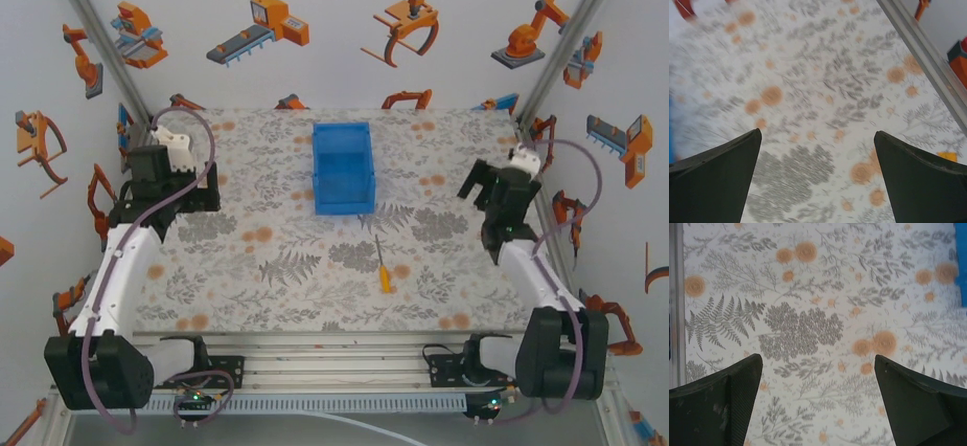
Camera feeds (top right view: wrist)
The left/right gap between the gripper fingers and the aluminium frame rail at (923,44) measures 19.4 cm to the right.
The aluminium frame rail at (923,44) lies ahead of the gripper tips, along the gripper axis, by 23.0 cm.
